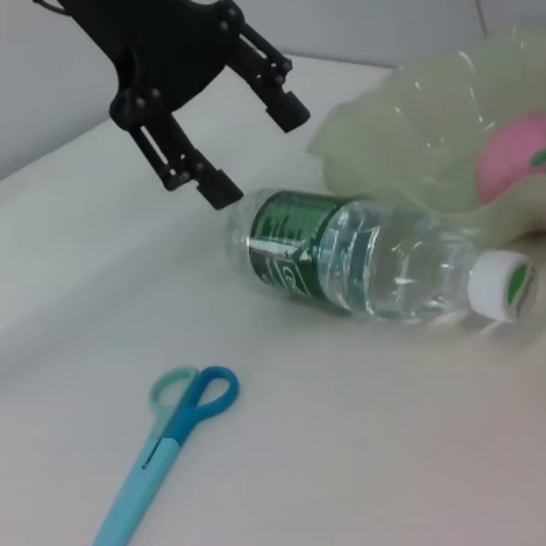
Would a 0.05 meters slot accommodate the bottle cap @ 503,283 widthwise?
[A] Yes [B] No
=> [A] Yes
